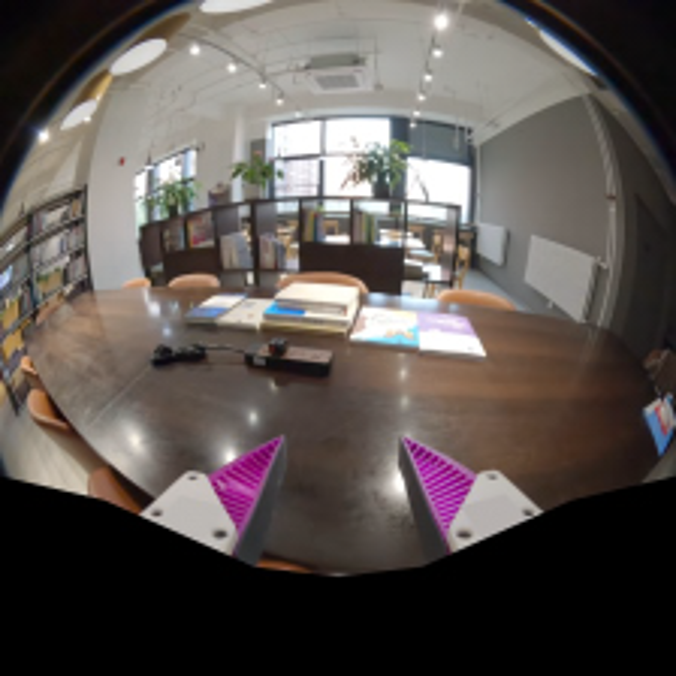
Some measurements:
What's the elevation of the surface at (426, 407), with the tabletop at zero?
0.0 centimetres
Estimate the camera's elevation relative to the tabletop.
36.0 centimetres
